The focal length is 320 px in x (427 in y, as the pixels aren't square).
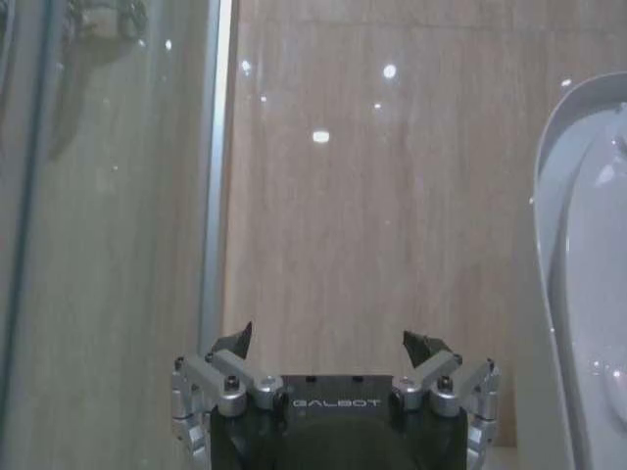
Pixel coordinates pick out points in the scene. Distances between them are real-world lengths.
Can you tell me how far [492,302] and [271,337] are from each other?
40.7cm

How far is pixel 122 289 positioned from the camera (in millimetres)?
569

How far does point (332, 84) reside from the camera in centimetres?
63.9

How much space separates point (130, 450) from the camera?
520mm

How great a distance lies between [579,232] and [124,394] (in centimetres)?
65.2

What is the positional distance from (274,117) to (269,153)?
5.7 cm

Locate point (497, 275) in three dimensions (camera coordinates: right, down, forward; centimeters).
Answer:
(34.0, 4.7, 59.0)

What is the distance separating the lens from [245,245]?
610 mm

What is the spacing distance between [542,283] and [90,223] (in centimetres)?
69.3

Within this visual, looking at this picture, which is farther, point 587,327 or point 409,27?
point 409,27

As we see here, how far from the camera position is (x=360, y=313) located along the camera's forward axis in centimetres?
58.4

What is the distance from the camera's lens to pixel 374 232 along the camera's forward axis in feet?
1.995

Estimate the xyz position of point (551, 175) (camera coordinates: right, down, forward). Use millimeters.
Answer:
(255, -54, 340)

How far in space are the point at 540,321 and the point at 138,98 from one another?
0.683 meters

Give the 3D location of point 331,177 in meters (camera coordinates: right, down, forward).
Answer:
(0.032, -0.094, 0.623)

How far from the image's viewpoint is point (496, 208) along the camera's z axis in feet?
2.000

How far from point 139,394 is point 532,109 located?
0.837 m

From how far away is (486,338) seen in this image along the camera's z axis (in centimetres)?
57.0

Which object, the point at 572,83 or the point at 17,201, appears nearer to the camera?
the point at 17,201

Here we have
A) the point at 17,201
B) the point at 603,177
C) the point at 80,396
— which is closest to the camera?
the point at 17,201

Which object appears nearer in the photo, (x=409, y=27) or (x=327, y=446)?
(x=327, y=446)

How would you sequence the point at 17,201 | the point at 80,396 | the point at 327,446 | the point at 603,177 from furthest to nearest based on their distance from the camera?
the point at 80,396
the point at 603,177
the point at 17,201
the point at 327,446

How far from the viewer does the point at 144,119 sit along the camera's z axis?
60.6cm
